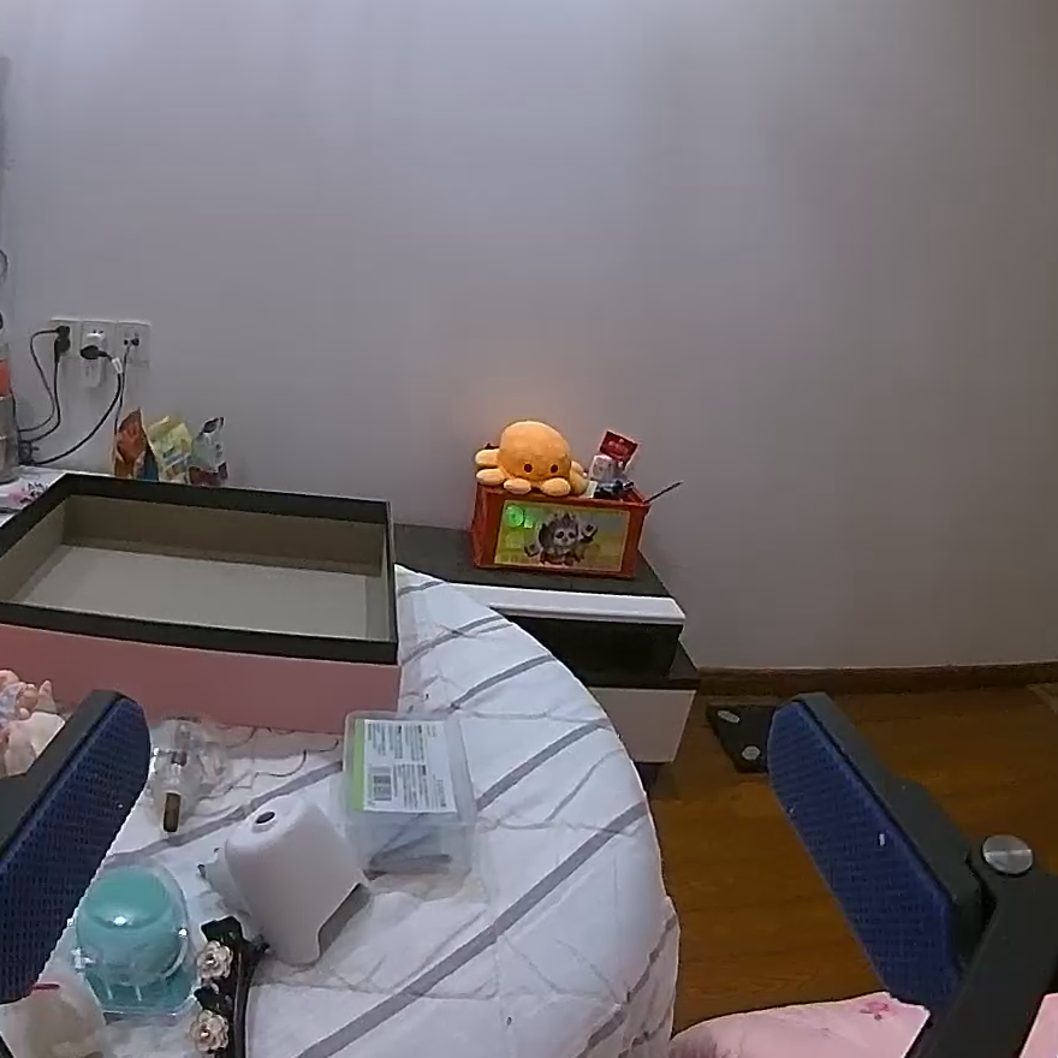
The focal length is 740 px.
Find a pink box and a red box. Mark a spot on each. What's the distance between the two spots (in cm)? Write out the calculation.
Pink box: pixel (198, 601), depth ~ 50.7 cm
Red box: pixel (578, 536), depth ~ 143.1 cm
Gap in the image plane ~ 42.5 cm
Depth gap = 143.1 - 50.7 = 92.4 cm
Distance = sqrt(gap in the image plane**2 + depth gap**2) = sqrt(42.5**2 + 92.4**2) = 101.7 cm
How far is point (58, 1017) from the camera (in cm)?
16.4
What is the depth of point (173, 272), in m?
1.433
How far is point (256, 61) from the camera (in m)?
1.312
